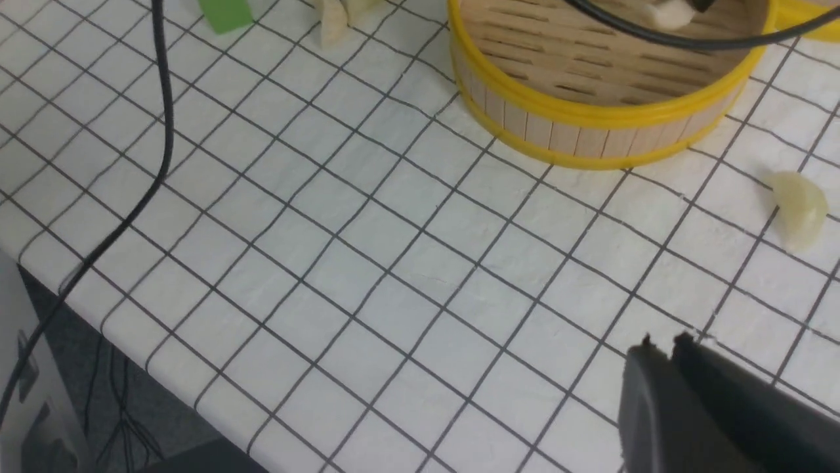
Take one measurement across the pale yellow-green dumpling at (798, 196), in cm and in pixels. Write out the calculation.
True size ≈ 5.0 cm
Edges: (792, 171), (811, 244)
Size in the image = √((811 - 792)² + (244 - 171)²) = 75 px
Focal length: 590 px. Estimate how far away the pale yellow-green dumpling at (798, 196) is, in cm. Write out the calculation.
Depth = focal length × true size / size in the image = 590 × 5.0 / 75 = 39.3 cm
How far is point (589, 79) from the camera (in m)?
0.43
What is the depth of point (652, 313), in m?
0.39
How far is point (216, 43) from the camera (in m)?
0.52
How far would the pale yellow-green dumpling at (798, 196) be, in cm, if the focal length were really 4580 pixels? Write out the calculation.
Depth = focal length × true size / size in the image = 4580 × 5.0 / 75 = 305.3 cm
